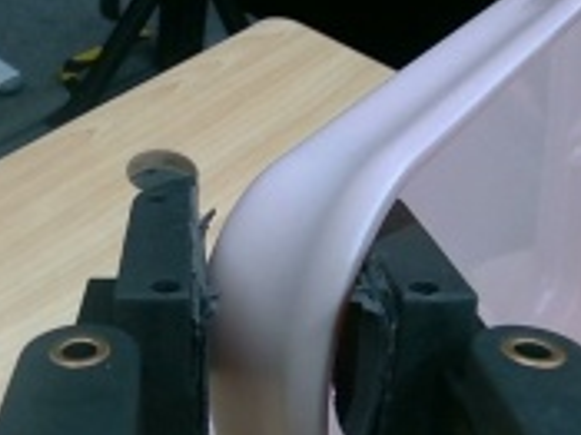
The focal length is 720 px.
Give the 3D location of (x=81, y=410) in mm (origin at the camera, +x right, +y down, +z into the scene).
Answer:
(-19, 18, 64)

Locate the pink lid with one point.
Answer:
(506, 234)

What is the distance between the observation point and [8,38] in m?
1.745

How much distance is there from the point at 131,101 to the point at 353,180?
0.482 meters

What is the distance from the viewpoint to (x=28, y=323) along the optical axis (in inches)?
15.22

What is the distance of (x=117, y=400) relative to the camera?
0.216 ft

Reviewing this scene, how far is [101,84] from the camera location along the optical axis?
1516 millimetres

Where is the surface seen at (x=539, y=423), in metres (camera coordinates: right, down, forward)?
(0.022, 0.019, 0.067)

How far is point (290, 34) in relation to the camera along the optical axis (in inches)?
26.08

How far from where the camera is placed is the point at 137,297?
80 mm

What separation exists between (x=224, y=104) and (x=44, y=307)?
0.237 metres

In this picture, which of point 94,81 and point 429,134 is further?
point 94,81

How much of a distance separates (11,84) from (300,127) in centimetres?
121.2

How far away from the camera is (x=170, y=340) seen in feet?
0.264

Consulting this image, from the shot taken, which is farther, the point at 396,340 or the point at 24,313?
the point at 24,313

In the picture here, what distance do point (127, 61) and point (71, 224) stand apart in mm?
1378

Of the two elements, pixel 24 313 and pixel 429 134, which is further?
pixel 24 313

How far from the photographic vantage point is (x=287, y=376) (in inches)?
3.49
